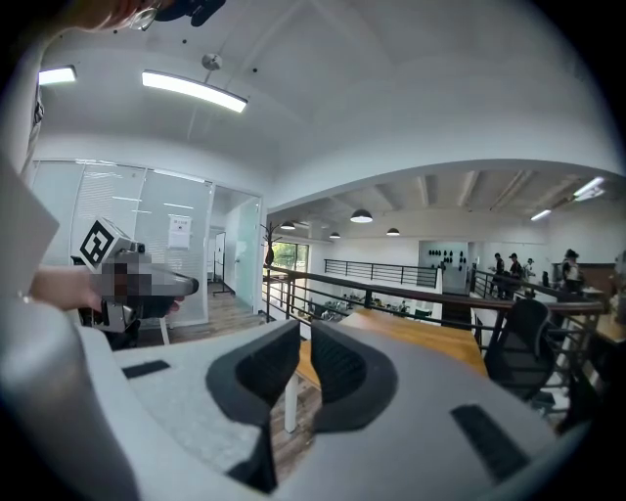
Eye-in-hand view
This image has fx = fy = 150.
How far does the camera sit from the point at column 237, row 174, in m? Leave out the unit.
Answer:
2.331
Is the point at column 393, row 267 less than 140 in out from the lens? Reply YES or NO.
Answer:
NO.
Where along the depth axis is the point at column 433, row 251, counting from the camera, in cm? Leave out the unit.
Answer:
578.7
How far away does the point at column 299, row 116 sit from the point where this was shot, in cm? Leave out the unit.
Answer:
195.4
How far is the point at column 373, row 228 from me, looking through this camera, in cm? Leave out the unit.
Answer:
683.6
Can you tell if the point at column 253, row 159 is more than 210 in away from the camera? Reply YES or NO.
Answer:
NO.
